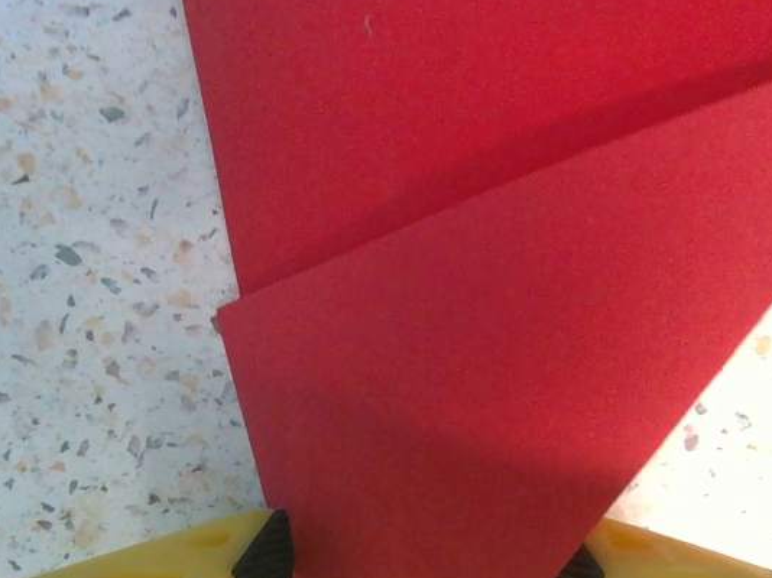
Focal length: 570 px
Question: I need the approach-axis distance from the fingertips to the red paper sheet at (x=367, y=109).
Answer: 3.7 centimetres.

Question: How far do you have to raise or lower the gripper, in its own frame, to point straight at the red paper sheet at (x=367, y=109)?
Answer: Up 6.3 centimetres.

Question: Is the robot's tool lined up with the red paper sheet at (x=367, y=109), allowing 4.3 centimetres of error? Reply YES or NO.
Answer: NO.

